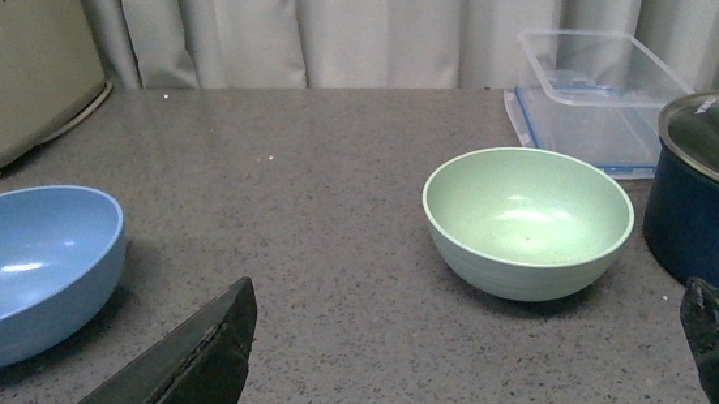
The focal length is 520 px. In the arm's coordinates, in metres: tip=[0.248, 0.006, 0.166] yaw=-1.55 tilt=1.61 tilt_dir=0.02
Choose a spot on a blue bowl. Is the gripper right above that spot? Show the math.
Blue bowl: pixel (59, 232)
Where the gripper would land: below the image
Gap right in the image ≈ -0.265 m
Gap up in the image ≈ 0.228 m
Image right, in the arm's axes = (cos(yaw), sin(yaw)) = (cos(-1.55), sin(-1.55)) = (0.021, -1.000)
Image up, in the arm's axes = (-sin(yaw), cos(yaw)) = (1.000, 0.021)
Move = gap right × image right + gap up × image up = -0.265 × (0.021, -1.000) + 0.228 × (1.000, 0.021) = (0.222, 0.270) m
Goal = tip + move = (0.248, 0.006) + (0.222, 0.270) = (0.470, 0.276) m
Length of the move = √(0.222² + 0.270²) = 0.350 m
Lined up (within 0.02 m)? 0.350 ≥ 0.02, so no
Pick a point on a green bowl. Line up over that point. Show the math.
Green bowl: pixel (529, 223)
Where the gripper would land: below the image
Gap right in the image ≈ 0.075 m
Gap up in the image ≈ 0.258 m
Image right, in the arm's axes = (cos(yaw), sin(yaw)) = (cos(-1.55), sin(-1.55)) = (0.021, -1.000)
Image up, in the arm's axes = (-sin(yaw), cos(yaw)) = (1.000, 0.021)
Move = gap right × image right + gap up × image up = 0.075 × (0.021, -1.000) + 0.258 × (1.000, 0.021) = (0.260, -0.070) m
Goal = tip + move = (0.248, 0.006) + (0.260, -0.070) = (0.508, -0.064) m
Length of the move = √(0.260² + (-0.070)²) = 0.269 m
Lined up to begin with (within 0.02 m)? 0.269 ≥ 0.02, so no
